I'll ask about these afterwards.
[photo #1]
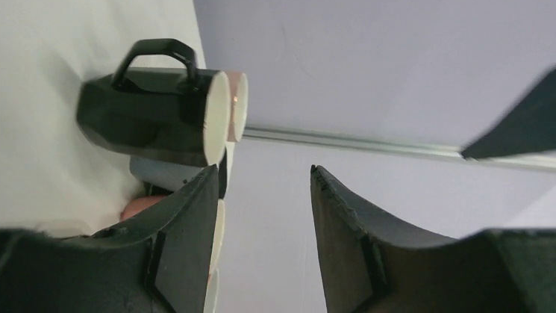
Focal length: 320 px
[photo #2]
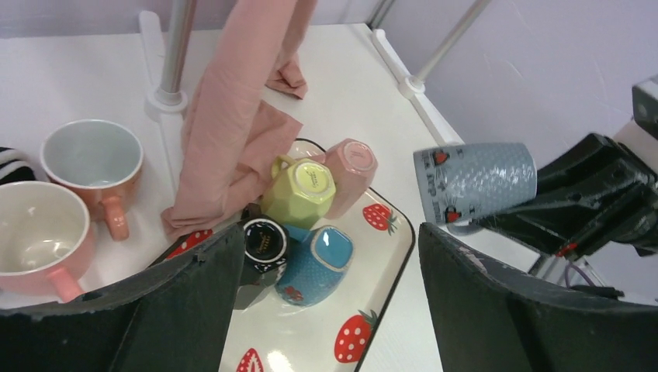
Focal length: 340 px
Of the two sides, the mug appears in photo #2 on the left.
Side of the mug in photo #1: left.
